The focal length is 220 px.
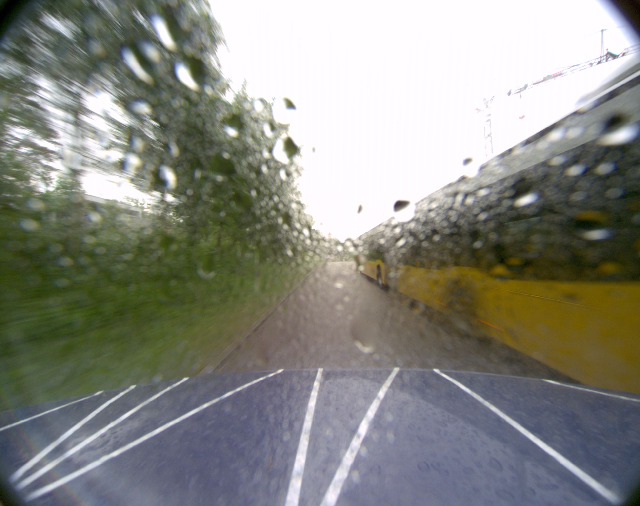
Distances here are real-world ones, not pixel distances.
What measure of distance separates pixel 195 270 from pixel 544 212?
974 centimetres

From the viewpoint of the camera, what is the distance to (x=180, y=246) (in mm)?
9596

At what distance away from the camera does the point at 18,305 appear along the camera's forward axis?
12.7 feet

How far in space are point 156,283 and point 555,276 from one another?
28.3 ft

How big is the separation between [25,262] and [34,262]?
0.88 meters

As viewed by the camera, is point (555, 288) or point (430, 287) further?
point (430, 287)

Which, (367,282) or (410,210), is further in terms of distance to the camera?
(367,282)

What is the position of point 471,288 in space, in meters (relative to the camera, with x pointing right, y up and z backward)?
(2.28, -0.50, -3.42)

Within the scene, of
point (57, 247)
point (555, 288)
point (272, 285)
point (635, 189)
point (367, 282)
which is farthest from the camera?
point (367, 282)

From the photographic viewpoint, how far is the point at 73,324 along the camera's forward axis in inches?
135

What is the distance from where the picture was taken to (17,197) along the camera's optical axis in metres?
16.6

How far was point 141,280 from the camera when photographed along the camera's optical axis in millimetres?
5692

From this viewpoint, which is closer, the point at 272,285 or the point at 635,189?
the point at 635,189

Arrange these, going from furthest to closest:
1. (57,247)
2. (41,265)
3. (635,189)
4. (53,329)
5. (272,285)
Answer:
1. (272,285)
2. (57,247)
3. (41,265)
4. (53,329)
5. (635,189)

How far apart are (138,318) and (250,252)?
58.0 feet

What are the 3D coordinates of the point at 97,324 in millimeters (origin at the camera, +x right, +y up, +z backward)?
(-3898, -1195, -3915)

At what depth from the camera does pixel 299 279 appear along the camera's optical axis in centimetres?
1339

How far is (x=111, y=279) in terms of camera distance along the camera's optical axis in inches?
241

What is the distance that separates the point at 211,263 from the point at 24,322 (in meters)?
5.94

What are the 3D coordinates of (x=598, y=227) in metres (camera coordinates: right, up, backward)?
(2.32, 0.23, -1.87)

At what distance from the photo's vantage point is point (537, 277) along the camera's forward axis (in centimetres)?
257

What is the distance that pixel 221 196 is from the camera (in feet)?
18.1

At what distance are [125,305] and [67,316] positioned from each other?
87cm
